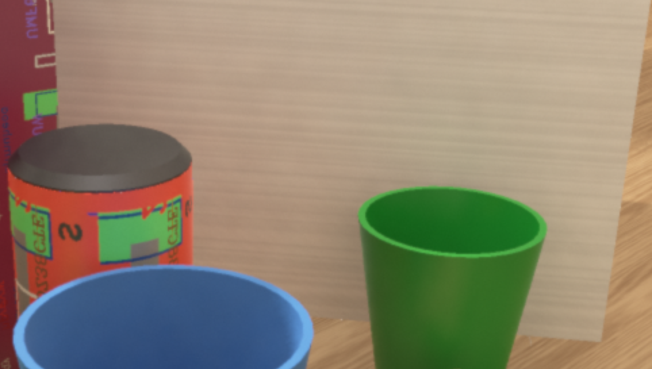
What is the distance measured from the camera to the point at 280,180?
53.7 centimetres

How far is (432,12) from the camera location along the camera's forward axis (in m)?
0.50

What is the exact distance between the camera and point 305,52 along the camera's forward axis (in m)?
0.51

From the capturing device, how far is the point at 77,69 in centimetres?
52.8

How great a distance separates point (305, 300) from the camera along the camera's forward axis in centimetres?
55.7

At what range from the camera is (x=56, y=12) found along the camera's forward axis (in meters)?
0.52

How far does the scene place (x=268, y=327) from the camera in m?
0.38

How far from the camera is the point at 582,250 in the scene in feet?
1.75

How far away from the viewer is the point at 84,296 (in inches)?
14.93
